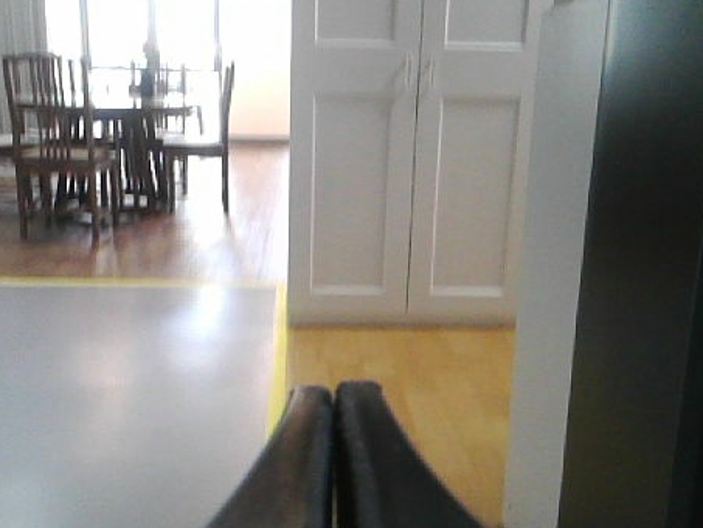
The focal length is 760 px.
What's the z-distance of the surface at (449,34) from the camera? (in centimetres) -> 246.9 centimetres
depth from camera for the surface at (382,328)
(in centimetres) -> 271.0 centimetres
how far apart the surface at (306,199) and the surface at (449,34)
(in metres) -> 0.712 metres
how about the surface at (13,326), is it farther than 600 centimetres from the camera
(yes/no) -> no
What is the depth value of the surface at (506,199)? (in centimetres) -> 263.9 centimetres
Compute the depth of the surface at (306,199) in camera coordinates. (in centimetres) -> 258.5 centimetres
